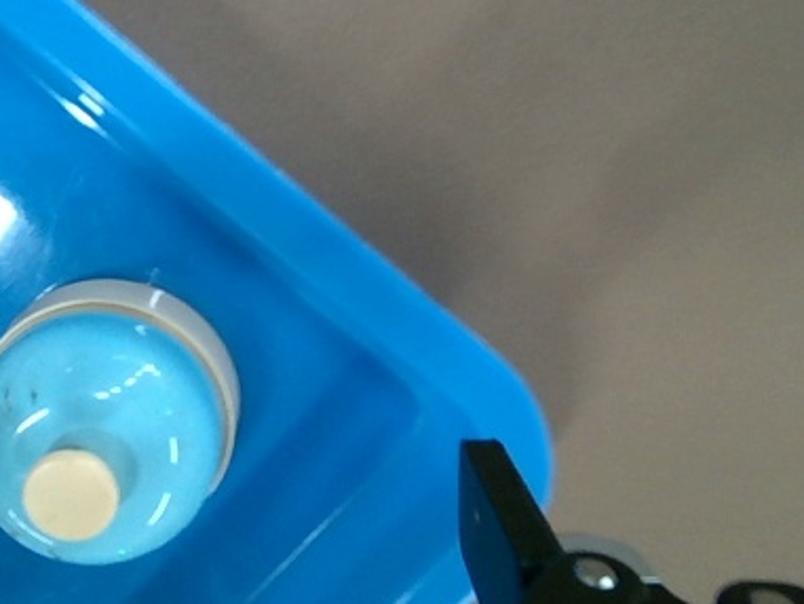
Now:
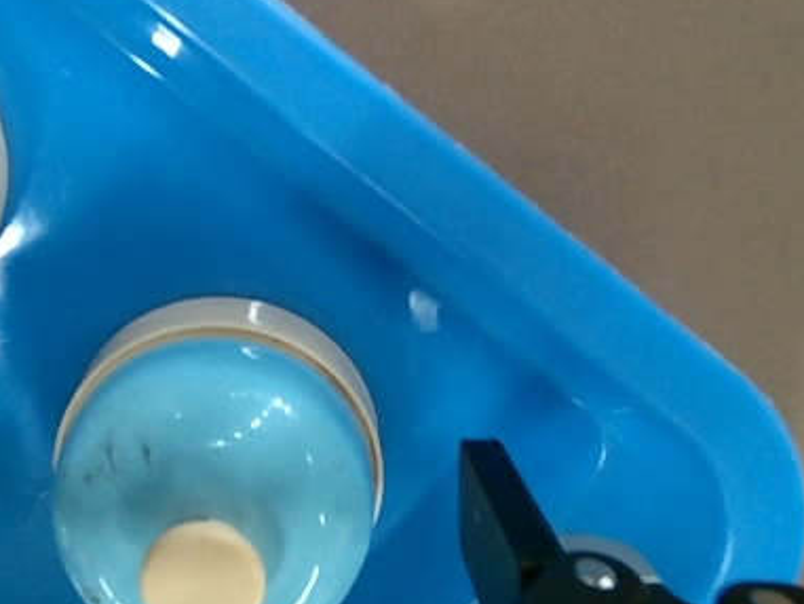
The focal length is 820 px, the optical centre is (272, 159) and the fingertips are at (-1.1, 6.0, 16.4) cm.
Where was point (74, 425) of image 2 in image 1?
out of view
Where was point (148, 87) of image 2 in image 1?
[58, 113]
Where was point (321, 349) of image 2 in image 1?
[190, 326]
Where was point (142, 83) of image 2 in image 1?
[54, 109]
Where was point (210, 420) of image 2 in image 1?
[91, 376]
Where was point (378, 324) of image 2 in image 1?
[243, 308]
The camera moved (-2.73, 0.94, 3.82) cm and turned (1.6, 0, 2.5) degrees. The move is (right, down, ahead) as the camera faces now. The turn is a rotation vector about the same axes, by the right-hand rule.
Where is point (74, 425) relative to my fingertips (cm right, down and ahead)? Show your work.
In image 1: out of view, so can't triangulate
Estimated depth ≈ 14.7 cm
Right of the camera = (x − centre x) × depth ÷ focal length = (74 − 272) × 14.7 ÷ 820 = -3.5 cm
Down from the camera = (y − centre y) × depth ÷ focal length = (425 − 159) × 14.7 ÷ 820 = 4.8 cm
From the fingertips = (right, down, depth) − fingertips = (-3.5, 4.8, 14.7) − (-1.1, 6.0, 16.4) = (-2.4, -1.2, -1.7) cm
Is that point where the fingertips would close? maybe
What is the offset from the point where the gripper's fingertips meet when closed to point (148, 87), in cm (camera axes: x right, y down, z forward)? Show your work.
In image 1: (58, 113)
Lens distortion: small
Without the rotation = (58, 113) rotated by (-1.6, 0, -2.5) degrees = (57, 145)
Shift in x = 57 − 148 = -91 px
Pixels from centre = 57 − 272 = -215 px
Depth = (focal length × move right − pixels from centre × move ahead) ÷ shift = (820 × (-2.73) − (-215) × 3.82) ÷ (-91) = (-2238.6 − (-821.3)) ÷ (-91) = -1417.3 ÷ (-91) = 15.6 cm
Right of the camera = (x − centre x) × depth ÷ focal length = (148 − 272) × 15.6 ÷ 820 = -2.4 cm
Down from the camera = (y − centre y) × depth ÷ focal length = (87 − 159) × 15.6 ÷ 820 = -1.4 cm
From the fingertips = (right, down, depth) − fingertips = (-2.4, -1.4, 15.6) − (-1.1, 6.0, 16.4) = (-1.3, -7.4, -0.8) cm
Is that point where the fingertips would close? no
